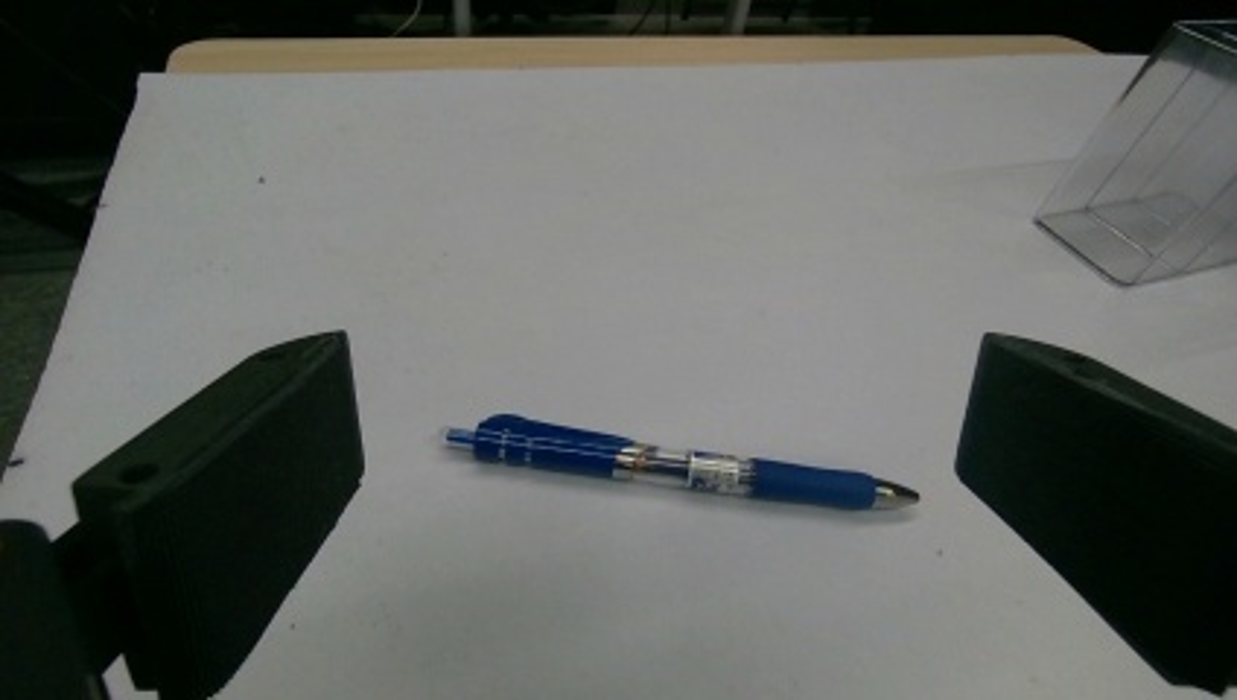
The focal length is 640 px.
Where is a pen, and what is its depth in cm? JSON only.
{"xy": [512, 441], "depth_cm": 19.9}
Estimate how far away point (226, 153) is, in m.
0.29
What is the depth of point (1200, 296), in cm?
31.3
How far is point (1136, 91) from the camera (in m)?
0.29
